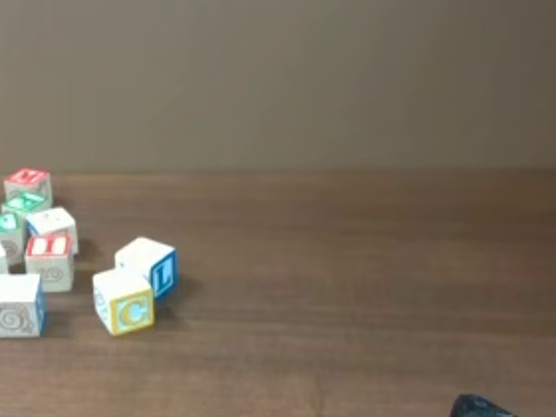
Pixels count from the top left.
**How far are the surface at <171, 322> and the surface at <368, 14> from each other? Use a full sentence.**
The 3D distance between the surface at <171, 322> and the surface at <368, 14> comes to 0.331 m.

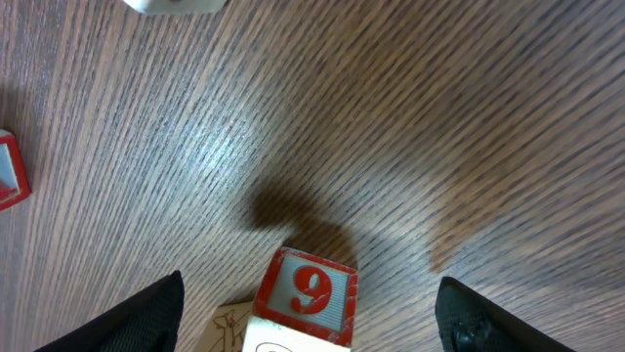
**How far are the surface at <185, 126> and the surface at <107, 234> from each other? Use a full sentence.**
The 3D distance between the surface at <185, 126> and the surface at <107, 234> comes to 0.070 m.

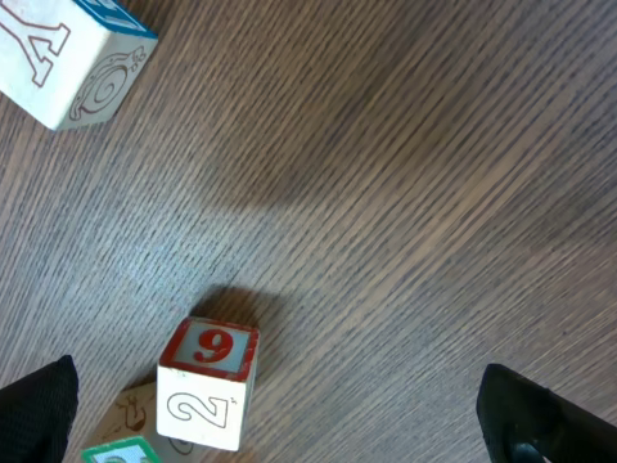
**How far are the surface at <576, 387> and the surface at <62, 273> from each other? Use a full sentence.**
The 3D distance between the surface at <576, 387> and the surface at <62, 273> comes to 0.193 m.

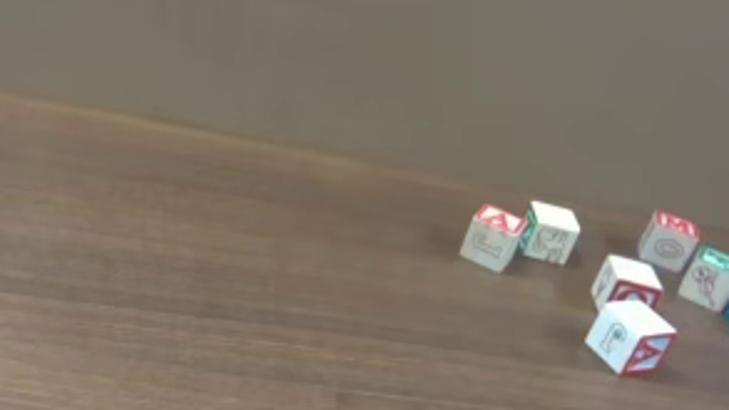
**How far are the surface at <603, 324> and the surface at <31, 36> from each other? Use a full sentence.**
The 3D distance between the surface at <603, 324> and the surface at <31, 36> comes to 0.433 m.

